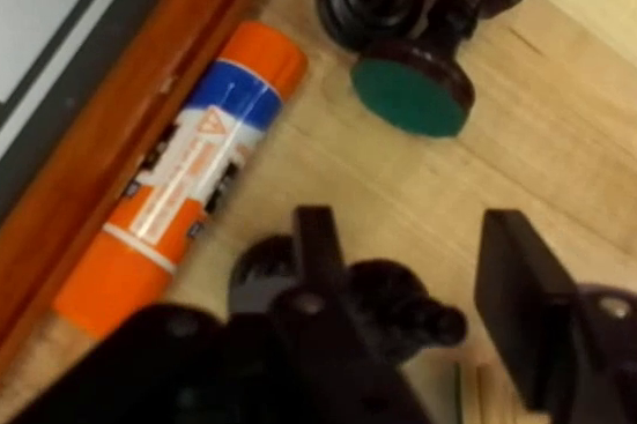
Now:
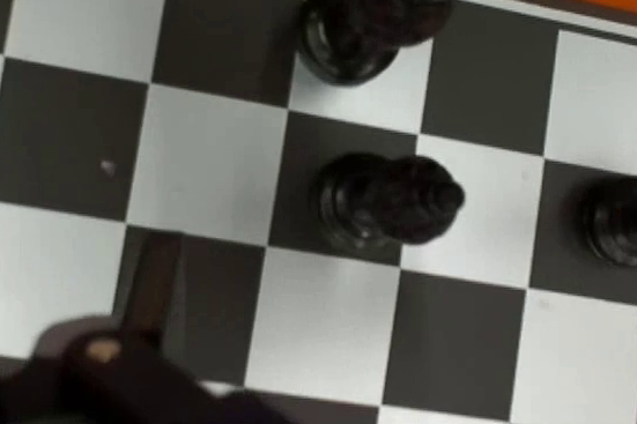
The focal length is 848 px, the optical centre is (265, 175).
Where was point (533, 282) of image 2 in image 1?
out of view
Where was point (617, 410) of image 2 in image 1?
[3, 57]
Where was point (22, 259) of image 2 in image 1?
out of view
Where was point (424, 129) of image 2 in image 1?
out of view
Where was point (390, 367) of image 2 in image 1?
out of view
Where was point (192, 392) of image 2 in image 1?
on the gripper
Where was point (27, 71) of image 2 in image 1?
out of view
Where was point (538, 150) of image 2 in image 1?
out of view
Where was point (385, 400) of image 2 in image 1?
out of view
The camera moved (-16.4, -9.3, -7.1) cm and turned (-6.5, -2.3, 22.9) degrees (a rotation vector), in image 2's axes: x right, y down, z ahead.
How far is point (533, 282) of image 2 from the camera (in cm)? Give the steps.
Match in image 1: out of view, so can't triangulate
Depth ≈ 25.1 cm
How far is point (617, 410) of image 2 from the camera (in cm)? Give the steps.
Match in image 1: (3, 57)
Lens distortion: small
With the camera's turn undone = (3, 57) rotated by (6.5, 2.3, -22.9) degrees = (-9, 68)
Shift in x = -9 - 617 = -626 px
Pixels from centre = -9 - 265 = -274 px
Depth = (focal length × move right - pixels from centre × move ahead) / shift = (848 × (-16.4) - (-274) × (-7.1)) / (-626) = (-13907.2 - 1945.4) / (-626) = -15852.6 / (-626) = 25.3 cm
